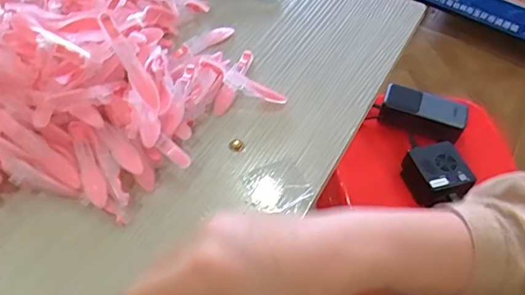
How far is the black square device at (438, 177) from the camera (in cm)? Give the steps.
Opposite edges: (419, 146), (452, 201)
True size ≈ 9.0 cm
Apparent size = √((452 - 419)² + (201 - 146)²) = 64 px
Focal length ≈ 460 px
Distance = focal length · true size / apparent size = 460 · 9.0 / 64 = 64.7 cm
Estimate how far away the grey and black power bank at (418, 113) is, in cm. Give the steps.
Opposite edges: (383, 101), (465, 127)
True size ≈ 13.2 cm
Apparent size = √((465 - 383)² + (127 - 101)²) = 86 px
Distance = focal length · true size / apparent size = 460 · 13.2 / 86 = 70.6 cm
